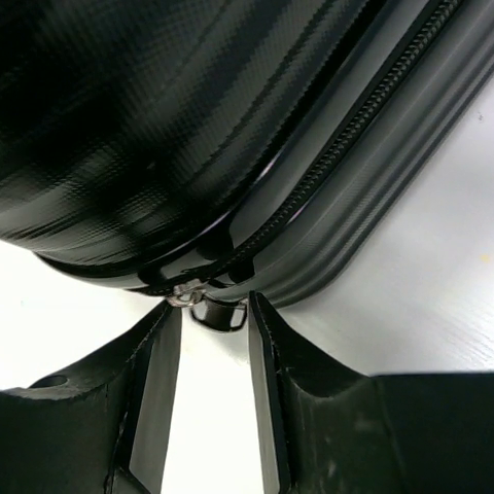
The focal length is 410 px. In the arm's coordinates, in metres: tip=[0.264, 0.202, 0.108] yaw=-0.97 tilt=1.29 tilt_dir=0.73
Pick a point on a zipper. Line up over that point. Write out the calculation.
Zipper: pixel (329, 166)
Going straight down, the gripper lands at: (214, 302)
Gap right in the picture ≈ 0.050 m
Gap up in the picture ≈ 0.035 m
Picture right, in the arm's axes = (cos(yaw), sin(yaw)) = (cos(-0.97), sin(-0.97)) = (0.565, -0.825)
Picture up, in the arm's axes = (-sin(yaw), cos(yaw)) = (0.825, 0.565)
Move = gap right · picture right + gap up · picture up = 0.050 · (0.565, -0.825) + 0.035 · (0.825, 0.565) = (0.057, -0.021) m
Target = tip + move = (0.264, 0.202) + (0.057, -0.021) = (0.321, 0.181) m
Distance to move = √(0.057² + (-0.021)²) = 0.061 m
Lined up before moving (within 0.02 m)? 0.061 ≥ 0.02, so no
